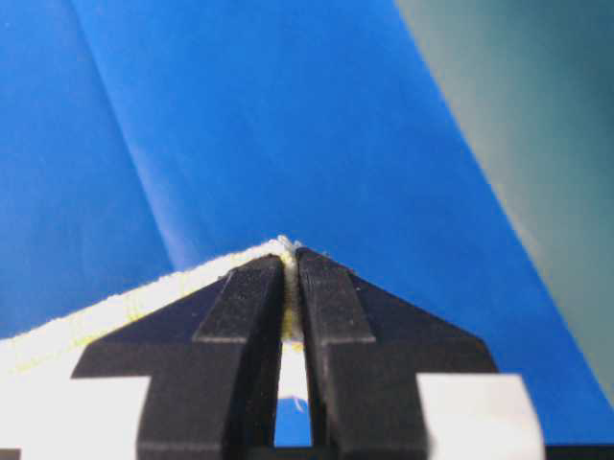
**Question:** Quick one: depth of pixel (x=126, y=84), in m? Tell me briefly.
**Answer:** Estimated at 0.296 m.

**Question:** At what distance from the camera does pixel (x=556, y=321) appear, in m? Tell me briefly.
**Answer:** Roughly 0.281 m.

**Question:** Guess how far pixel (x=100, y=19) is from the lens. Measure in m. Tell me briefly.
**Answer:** Roughly 0.306 m from the viewpoint.

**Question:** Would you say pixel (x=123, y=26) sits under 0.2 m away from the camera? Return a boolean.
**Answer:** False

